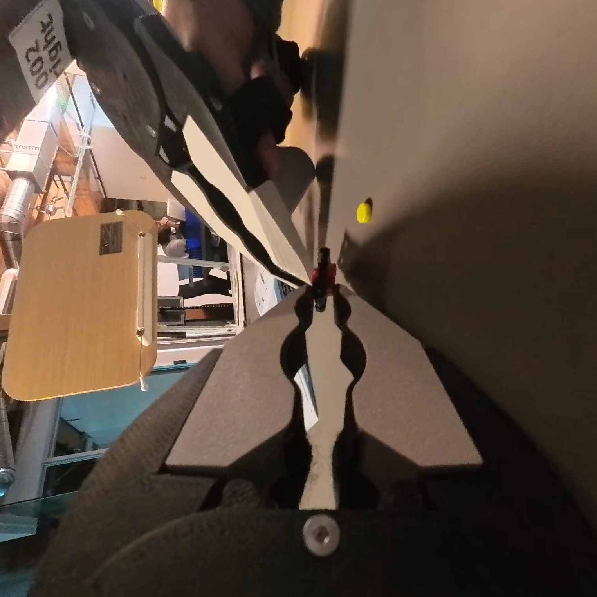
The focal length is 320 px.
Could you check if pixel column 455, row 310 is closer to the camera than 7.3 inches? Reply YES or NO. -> YES
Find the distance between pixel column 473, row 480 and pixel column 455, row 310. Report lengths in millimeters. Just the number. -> 46
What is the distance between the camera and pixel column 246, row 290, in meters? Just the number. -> 0.552
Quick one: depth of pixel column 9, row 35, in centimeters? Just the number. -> 13.8
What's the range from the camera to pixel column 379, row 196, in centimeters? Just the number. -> 12.8
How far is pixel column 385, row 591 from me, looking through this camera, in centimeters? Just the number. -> 4.0
